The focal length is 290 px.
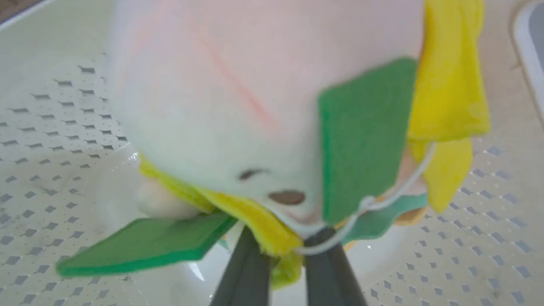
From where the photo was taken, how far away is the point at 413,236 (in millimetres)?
218

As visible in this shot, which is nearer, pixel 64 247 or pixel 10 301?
pixel 10 301

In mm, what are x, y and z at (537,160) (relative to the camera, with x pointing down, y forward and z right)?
(3, 106, 109)

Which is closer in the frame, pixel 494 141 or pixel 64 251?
pixel 494 141

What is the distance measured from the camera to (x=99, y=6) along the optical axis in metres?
0.103

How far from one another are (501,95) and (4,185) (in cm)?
26.2

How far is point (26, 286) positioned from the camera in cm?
17.7

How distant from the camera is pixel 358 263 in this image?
23.2 cm

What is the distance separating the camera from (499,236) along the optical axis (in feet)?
0.447

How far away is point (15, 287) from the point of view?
171mm

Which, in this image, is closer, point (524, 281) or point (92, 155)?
point (524, 281)

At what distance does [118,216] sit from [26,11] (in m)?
0.179

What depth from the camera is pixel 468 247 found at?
16.2cm

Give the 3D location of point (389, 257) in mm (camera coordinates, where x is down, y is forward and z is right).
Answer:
(87, 225, 98)

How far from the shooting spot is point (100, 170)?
22.7cm

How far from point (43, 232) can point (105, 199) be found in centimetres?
4.5

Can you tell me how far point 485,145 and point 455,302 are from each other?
104 millimetres
